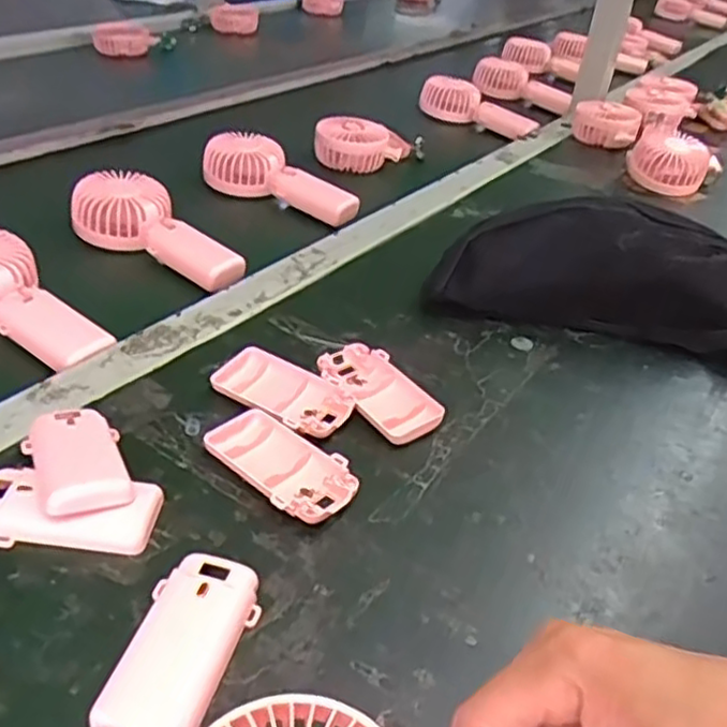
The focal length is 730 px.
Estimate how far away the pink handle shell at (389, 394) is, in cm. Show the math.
Edges: (338, 350), (426, 434)
Actual size ~ 8.3 cm
Size in pixels = sqrt((426 - 338)**2 + (434 - 350)**2) = 122 px
Distance from the camera = focal length * actual size / size in pixels = 730 * 8.3 / 122 = 49.7 cm
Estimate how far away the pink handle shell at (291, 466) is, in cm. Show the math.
Edges: (211, 429), (346, 505)
Actual size ~ 9.2 cm
Size in pixels = sqrt((346 - 211)**2 + (505 - 429)**2) = 155 px
Distance from the camera = focal length * actual size / size in pixels = 730 * 9.2 / 155 = 43.3 cm
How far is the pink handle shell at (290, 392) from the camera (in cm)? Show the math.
Edges: (225, 362), (344, 422)
Actual size ~ 8.9 cm
Size in pixels = sqrt((344 - 225)**2 + (422 - 362)**2) = 133 px
Distance from the camera = focal length * actual size / size in pixels = 730 * 8.9 / 133 = 48.8 cm
